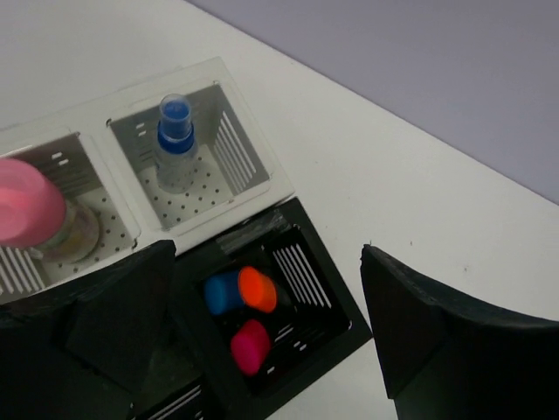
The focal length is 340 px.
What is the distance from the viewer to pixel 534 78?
0.316 meters

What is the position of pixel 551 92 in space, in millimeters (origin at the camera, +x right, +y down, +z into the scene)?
(260, -115, 324)

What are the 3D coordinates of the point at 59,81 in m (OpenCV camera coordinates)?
(-0.209, -0.125, 0.323)

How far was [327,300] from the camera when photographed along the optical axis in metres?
0.238

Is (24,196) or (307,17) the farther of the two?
(307,17)

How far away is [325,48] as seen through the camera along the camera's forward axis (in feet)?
1.218

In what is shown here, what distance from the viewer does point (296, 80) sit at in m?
0.397

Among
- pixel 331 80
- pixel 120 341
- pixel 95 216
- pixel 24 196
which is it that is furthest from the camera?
pixel 331 80

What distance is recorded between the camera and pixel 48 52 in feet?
1.067

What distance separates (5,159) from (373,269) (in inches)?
7.13

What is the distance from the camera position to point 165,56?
35.8 cm

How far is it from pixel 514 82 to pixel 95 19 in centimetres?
42.0

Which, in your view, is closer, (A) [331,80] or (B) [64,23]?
(B) [64,23]

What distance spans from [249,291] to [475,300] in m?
0.153

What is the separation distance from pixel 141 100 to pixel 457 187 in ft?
1.264

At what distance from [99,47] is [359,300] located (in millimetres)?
372

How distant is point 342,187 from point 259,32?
19.7 cm

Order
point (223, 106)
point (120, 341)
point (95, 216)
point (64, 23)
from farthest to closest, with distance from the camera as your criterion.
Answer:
point (64, 23) > point (95, 216) > point (223, 106) > point (120, 341)

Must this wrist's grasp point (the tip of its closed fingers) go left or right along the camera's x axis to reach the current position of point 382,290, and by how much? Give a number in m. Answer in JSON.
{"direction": "right", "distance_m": 0.041}

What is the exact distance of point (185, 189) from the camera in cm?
30.3

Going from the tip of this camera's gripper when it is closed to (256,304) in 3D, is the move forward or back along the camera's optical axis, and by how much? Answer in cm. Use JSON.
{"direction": "forward", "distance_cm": 7.0}

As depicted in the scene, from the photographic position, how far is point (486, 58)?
1.029 ft

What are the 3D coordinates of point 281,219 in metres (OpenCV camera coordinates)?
(0.001, 0.004, 0.222)

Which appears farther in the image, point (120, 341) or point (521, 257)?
point (521, 257)

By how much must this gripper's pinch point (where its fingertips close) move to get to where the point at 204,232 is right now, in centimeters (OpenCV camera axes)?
(-3.9, -0.5, 5.7)

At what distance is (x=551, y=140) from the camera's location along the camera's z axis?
1.241 feet

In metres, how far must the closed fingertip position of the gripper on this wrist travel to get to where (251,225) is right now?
0.068
